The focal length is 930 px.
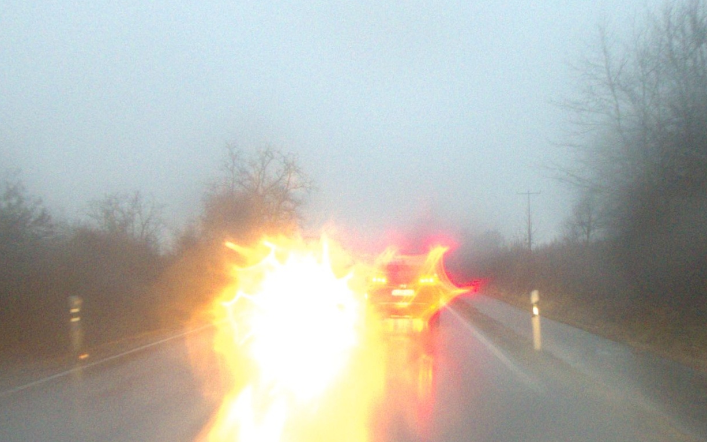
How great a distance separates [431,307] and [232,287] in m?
29.9

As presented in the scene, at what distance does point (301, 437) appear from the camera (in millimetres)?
8305

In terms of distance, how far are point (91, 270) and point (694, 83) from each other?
1932cm

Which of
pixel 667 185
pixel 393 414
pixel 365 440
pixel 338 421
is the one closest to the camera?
pixel 365 440

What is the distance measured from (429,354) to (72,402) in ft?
24.9

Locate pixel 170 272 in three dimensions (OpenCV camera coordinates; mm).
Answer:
(-7169, 1943, 37135)

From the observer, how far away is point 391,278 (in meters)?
20.7

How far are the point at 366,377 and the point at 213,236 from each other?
3241 cm

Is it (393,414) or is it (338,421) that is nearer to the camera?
(338,421)

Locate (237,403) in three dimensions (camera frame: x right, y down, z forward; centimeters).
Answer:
(-118, 178, 954)

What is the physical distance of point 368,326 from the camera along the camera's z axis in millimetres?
20816

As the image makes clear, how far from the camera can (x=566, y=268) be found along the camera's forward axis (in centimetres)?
4068

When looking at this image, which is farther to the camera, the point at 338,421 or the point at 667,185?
the point at 667,185

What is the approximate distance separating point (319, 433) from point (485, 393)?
10.7ft

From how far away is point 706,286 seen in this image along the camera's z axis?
28.7m

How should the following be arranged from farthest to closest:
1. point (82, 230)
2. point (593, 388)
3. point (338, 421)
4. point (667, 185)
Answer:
point (82, 230), point (667, 185), point (593, 388), point (338, 421)

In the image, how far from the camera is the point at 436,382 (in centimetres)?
2058

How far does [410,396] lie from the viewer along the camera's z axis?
2051cm

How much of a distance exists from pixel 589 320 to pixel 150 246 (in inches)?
669

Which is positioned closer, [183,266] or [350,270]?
[350,270]

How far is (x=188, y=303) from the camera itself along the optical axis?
3955cm

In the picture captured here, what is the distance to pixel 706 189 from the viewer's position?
2477 centimetres

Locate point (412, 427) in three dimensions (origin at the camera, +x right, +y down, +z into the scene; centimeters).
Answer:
(129, 437, 2044)
